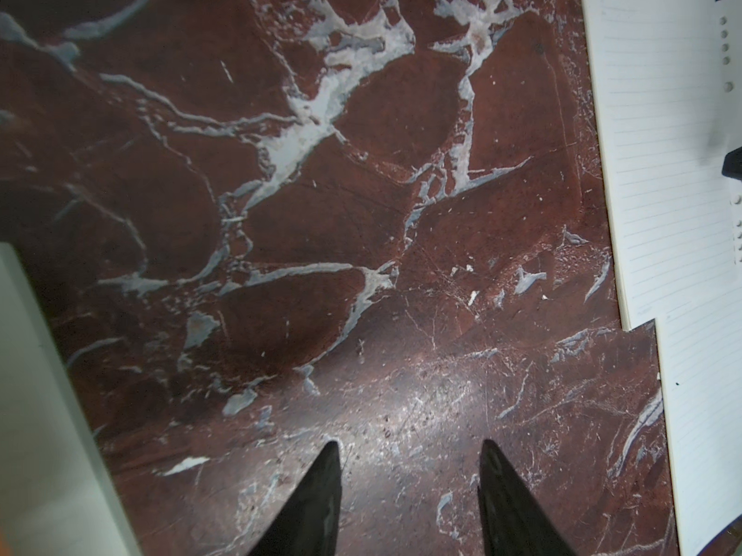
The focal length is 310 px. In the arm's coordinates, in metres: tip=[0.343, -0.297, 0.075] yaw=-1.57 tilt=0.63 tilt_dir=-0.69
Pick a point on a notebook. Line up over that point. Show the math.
Notebook: pixel (708, 72)
Where the gripper would land: (359, 391)
Offset right in the picture ≈ 0.279 m
Offset up in the picture ≈ 0.201 m
Picture right, in the arm's axes = (cos(yaw), sin(yaw)) = (cos(-1.57), sin(-1.57)) = (0.001, -1.000)
Picture up, in the arm's axes = (-sin(yaw), cos(yaw)) = (1.000, 0.001)
Move = offset right · picture right + offset up · picture up = 0.279 · (0.001, -1.000) + 0.201 · (1.000, 0.001) = (0.201, -0.279) m
New position = tip + move = (0.343, -0.297) + (0.201, -0.279) = (0.544, -0.576) m
Length of the move = √(0.201² + (-0.279)²) = 0.344 m
Lined up before the move (within 0.02 m)? 0.344 ≥ 0.02, so no
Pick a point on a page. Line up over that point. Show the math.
Page: pixel (708, 337)
Where the gripper would land: (359, 391)
Offset right in the picture ≈ 0.292 m
Offset up in the picture ≈ 0.002 m
Picture right, in the arm's axes = (cos(yaw), sin(yaw)) = (cos(-1.57), sin(-1.57)) = (0.001, -1.000)
Picture up, in the arm's axes = (-sin(yaw), cos(yaw)) = (1.000, 0.001)
Move = offset right · picture right + offset up · picture up = 0.292 · (0.001, -1.000) + 0.002 · (1.000, 0.001) = (0.002, -0.292) m
New position = tip + move = (0.343, -0.297) + (0.002, -0.292) = (0.345, -0.589) m
Length of the move = √(0.002² + (-0.292)²) = 0.292 m
Lined up before the move (within 0.02 m)? 0.292 ≥ 0.02, so no
